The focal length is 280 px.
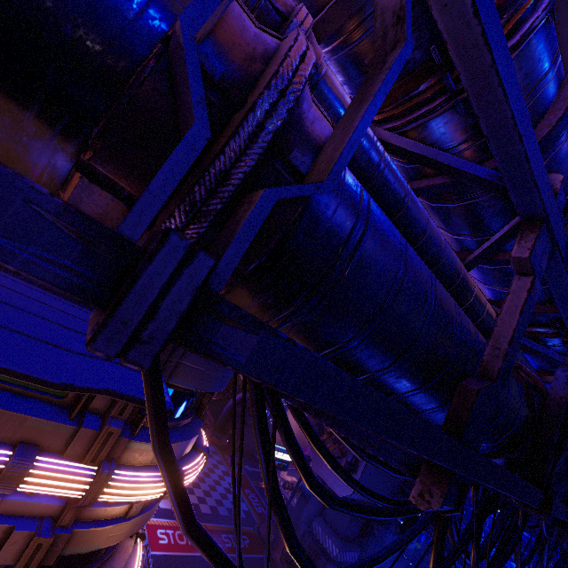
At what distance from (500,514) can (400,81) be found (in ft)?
30.7

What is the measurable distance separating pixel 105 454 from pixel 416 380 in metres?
8.13

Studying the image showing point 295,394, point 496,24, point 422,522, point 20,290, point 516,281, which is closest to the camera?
point 295,394

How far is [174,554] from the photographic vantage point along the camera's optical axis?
58.6 ft

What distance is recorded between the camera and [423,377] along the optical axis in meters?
2.28

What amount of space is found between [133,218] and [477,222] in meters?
4.09

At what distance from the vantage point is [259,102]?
99cm

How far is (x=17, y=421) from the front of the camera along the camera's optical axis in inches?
250

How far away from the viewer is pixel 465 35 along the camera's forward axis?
162cm

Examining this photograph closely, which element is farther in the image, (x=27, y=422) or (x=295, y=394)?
(x=27, y=422)

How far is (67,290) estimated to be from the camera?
0.70 meters

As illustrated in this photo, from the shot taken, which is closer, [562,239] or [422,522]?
[562,239]

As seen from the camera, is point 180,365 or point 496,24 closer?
point 496,24

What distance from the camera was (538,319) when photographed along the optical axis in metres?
4.96

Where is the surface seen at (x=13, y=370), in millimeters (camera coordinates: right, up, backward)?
(-2697, -863, -2834)

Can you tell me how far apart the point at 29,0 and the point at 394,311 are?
2.04 meters

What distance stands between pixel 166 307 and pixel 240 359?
1.13ft

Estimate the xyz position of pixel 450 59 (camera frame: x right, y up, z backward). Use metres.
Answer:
(1.34, 1.80, -2.29)

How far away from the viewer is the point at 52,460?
650 centimetres

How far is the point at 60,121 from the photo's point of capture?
0.95 m

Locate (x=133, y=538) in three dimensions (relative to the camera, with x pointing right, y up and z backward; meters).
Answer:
(-5.63, -9.52, -10.63)

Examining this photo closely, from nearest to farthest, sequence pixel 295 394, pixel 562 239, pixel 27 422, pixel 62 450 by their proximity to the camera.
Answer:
1. pixel 295 394
2. pixel 562 239
3. pixel 27 422
4. pixel 62 450

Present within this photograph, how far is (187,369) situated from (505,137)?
848 cm
